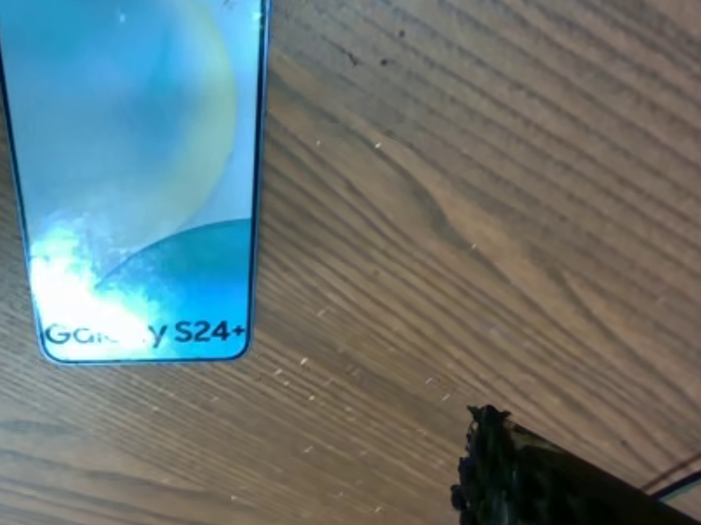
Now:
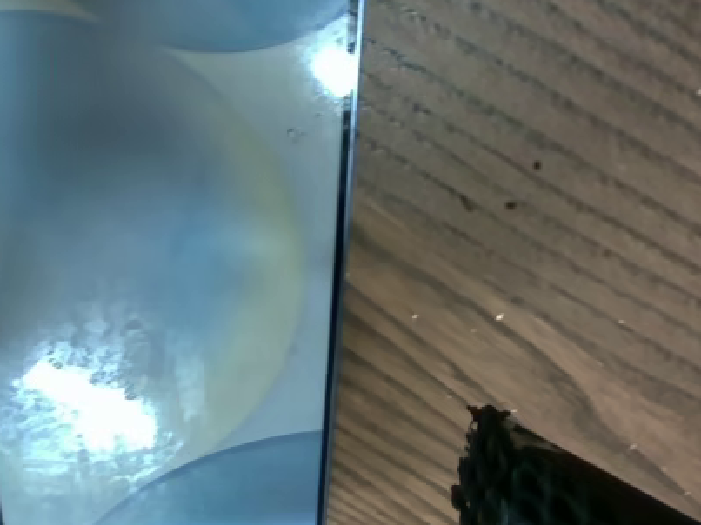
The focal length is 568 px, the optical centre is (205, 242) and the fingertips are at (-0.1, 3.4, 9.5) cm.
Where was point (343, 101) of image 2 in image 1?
out of view
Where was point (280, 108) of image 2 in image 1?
out of view
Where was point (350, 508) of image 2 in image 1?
[275, 286]
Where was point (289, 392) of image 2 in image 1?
[226, 190]
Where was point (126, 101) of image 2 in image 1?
out of view
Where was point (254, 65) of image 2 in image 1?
out of view
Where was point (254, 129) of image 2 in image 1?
out of view
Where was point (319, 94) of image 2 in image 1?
out of view
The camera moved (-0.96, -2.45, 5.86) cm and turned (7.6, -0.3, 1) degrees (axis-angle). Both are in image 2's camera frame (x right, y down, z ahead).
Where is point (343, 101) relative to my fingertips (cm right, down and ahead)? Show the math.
In image 1: out of view, so can't triangulate
Estimated depth ≈ 10.0 cm
Right of the camera = (x − centre x) × depth ÷ focal length = (343 − 205) × 10.0 ÷ 568 = 2.4 cm
Down from the camera = (y − centre y) × depth ÷ focal length = (101 − 242) × 10.0 ÷ 568 = -2.5 cm
From the fingertips = (right, down, depth) − fingertips = (2.4, -2.5, 10.0) − (-0.1, 3.4, 9.5) = (2.5, -5.9, 0.5) cm
Would closing now pinch that exact spot? no
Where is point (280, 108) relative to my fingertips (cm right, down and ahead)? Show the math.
In image 1: out of view, so can't triangulate
Estimated depth ≈ 9.9 cm
Right of the camera = (x − centre x) × depth ÷ focal length = (280 − 205) × 9.9 ÷ 568 = 1.3 cm
Down from the camera = (y − centre y) × depth ÷ focal length = (108 − 242) × 9.9 ÷ 568 = -2.3 cm
From the fingertips = (right, down, depth) − fingertips = (1.3, -2.3, 9.9) − (-0.1, 3.4, 9.5) = (1.4, -5.7, 0.4) cm
Would closing now pinch that exact spot? no
